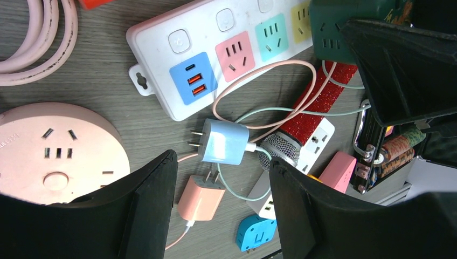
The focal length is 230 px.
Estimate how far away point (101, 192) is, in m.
0.080
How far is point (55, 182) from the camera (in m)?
0.164
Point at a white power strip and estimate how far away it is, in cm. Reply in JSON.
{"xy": [214, 39], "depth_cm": 18.4}
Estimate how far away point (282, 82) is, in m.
0.281
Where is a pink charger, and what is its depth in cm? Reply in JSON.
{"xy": [335, 176], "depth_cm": 38.4}
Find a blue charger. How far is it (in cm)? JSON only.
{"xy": [257, 227], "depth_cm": 34.9}
